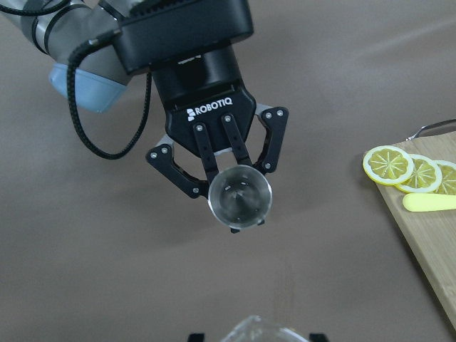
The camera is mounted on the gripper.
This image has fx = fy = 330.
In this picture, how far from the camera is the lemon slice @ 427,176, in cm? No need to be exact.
40 centimetres.

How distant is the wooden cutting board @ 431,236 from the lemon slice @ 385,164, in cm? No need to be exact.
10 centimetres.

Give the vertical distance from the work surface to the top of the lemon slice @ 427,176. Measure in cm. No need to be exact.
3 centimetres.

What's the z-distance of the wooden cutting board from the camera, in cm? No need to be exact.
37 centimetres.

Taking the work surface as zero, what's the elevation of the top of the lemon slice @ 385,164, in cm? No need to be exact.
3 centimetres.

